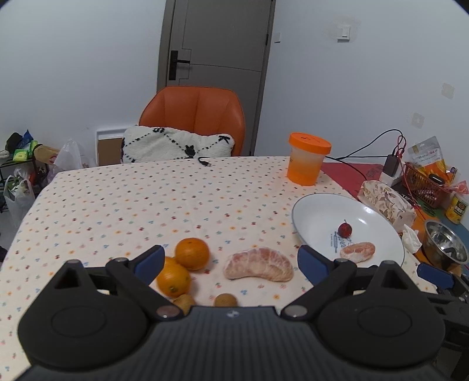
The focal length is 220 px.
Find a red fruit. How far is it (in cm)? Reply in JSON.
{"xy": [344, 230], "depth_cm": 32.8}
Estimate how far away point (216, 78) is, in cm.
154.1
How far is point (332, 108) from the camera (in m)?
1.069
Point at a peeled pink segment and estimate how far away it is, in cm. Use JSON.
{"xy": [261, 262], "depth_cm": 26.4}
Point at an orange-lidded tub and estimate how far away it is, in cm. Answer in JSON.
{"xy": [310, 150], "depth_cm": 44.4}
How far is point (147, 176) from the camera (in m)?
0.448
